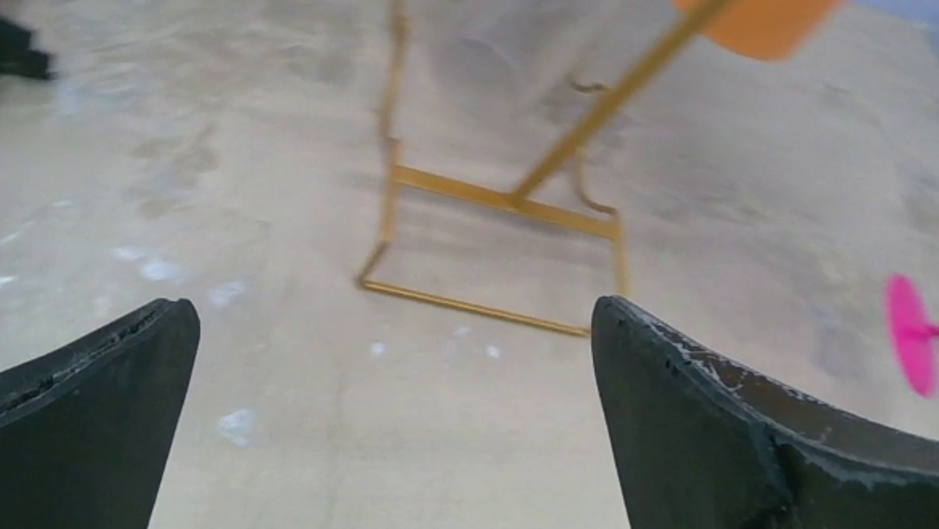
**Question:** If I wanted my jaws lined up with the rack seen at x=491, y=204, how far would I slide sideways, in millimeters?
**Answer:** 46mm to the right or so.

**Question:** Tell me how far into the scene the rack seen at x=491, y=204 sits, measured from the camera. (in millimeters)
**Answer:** Somewhere near 404mm.

